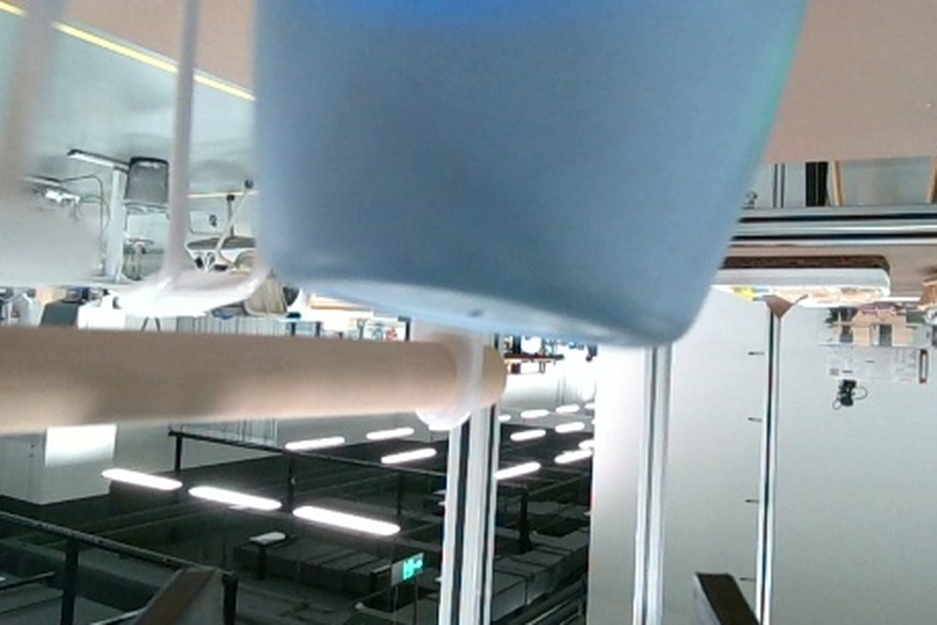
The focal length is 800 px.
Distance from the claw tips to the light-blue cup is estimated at 114 mm.
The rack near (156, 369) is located 79 mm from the end effector's fingertips.
